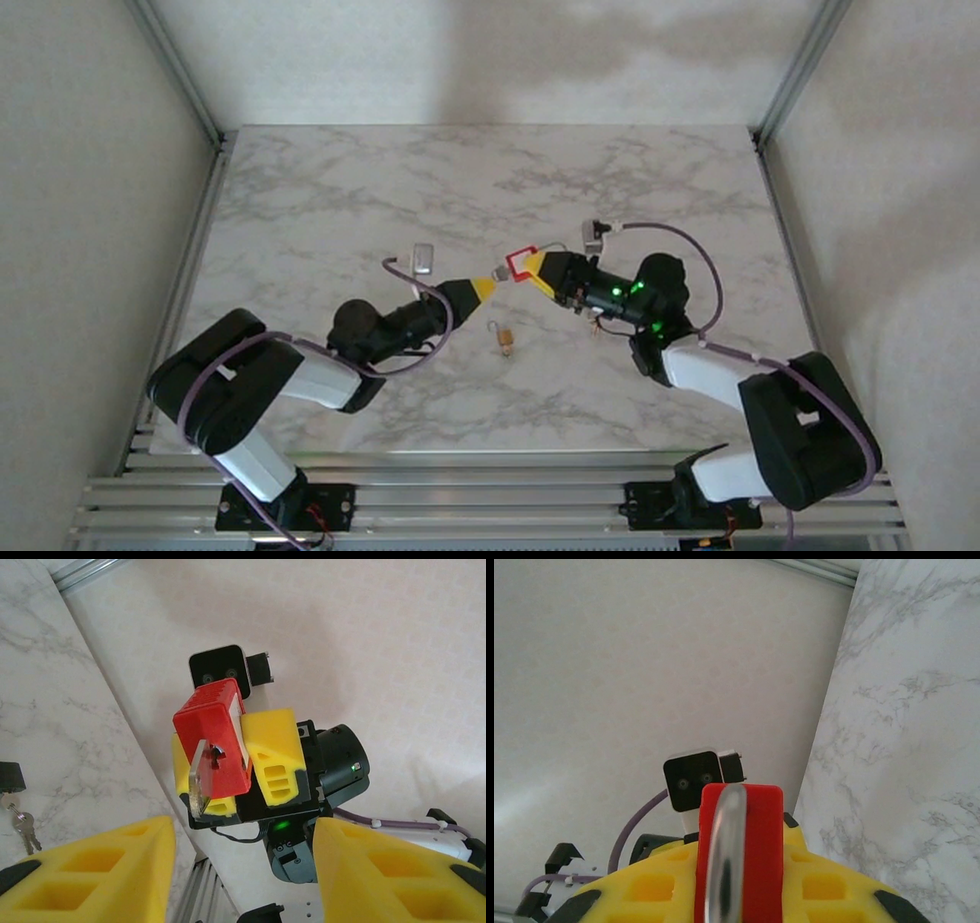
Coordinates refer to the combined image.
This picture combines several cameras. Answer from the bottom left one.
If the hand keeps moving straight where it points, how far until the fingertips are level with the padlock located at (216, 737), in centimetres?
2.7

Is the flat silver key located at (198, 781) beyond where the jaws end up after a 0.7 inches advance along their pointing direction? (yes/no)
no

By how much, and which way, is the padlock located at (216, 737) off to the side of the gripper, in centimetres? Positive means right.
-1.1

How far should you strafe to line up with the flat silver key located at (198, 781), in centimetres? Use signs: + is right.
-1.5

